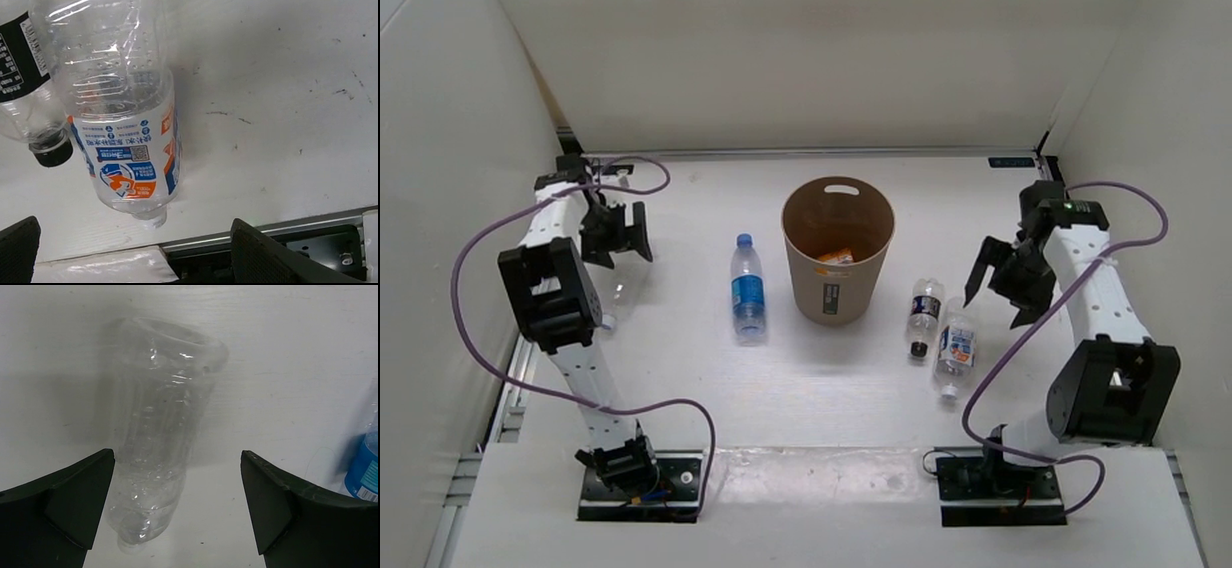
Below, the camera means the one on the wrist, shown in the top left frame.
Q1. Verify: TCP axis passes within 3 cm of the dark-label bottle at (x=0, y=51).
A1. Nope.

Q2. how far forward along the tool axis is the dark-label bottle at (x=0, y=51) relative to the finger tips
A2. 0.094 m forward.

